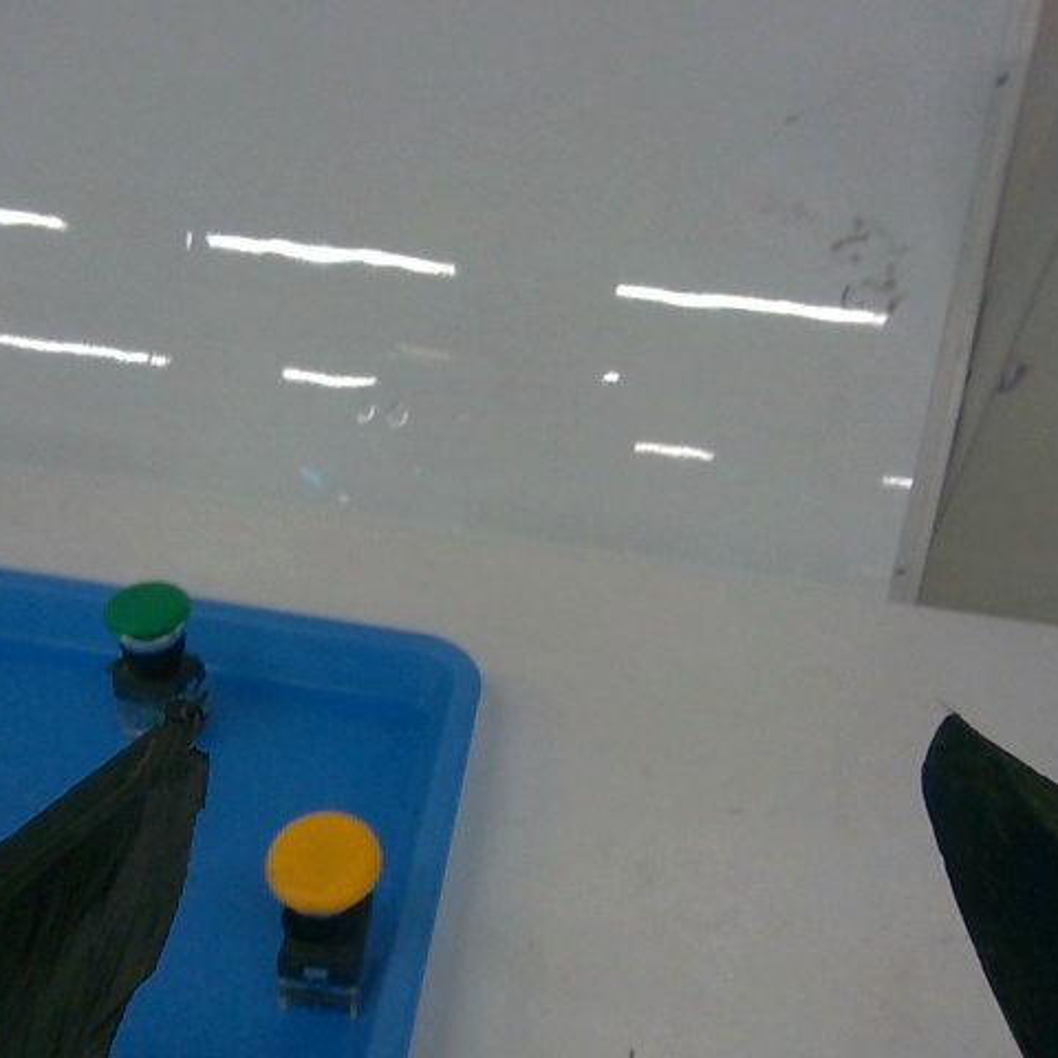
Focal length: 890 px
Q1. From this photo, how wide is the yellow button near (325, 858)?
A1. A gripper closing on the yellow button near (325, 858) needs an opening of about 3.7 centimeters.

